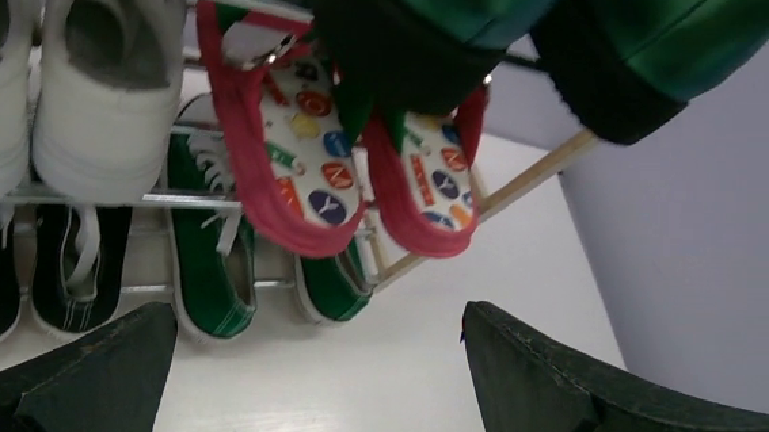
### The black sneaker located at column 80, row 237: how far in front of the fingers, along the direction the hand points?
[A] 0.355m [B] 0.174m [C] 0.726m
B

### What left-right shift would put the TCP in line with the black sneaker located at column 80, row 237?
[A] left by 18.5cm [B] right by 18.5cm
A

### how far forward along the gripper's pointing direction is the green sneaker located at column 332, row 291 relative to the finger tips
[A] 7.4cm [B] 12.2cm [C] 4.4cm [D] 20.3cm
D

